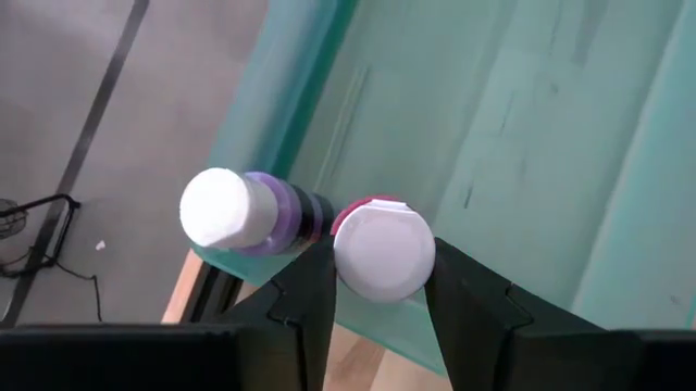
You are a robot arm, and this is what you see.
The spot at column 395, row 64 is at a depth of 8.1 inches.
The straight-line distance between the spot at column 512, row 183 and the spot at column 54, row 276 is 66.3 inches.
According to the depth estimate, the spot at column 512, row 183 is 7.2 inches from the camera.
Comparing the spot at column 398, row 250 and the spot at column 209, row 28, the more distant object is the spot at column 209, row 28.
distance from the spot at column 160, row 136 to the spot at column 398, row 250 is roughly 55.6 inches
